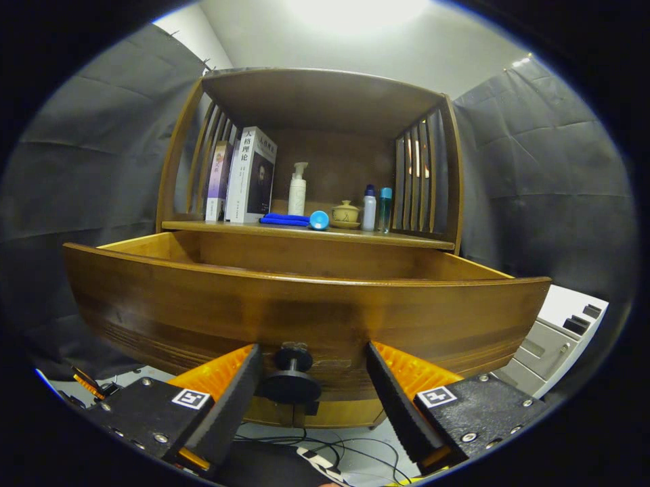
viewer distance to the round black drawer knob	108 mm
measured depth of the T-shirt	not in view
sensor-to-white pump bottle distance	580 mm
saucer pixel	(344, 214)
